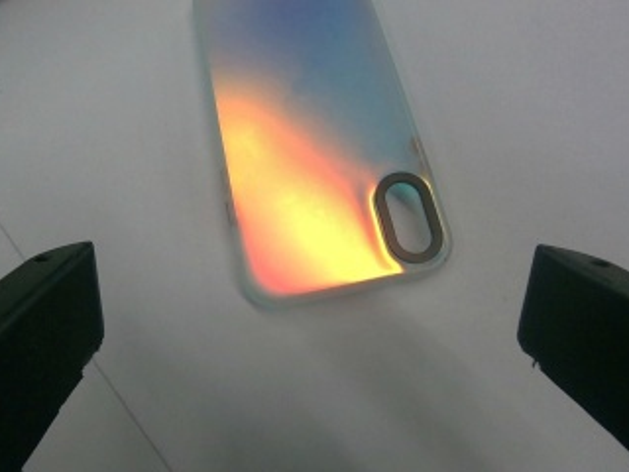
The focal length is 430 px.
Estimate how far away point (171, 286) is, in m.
0.157
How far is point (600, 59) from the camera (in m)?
0.169
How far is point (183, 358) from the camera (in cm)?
14.8
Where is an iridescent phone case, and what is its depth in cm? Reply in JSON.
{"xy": [341, 223], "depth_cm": 15.8}
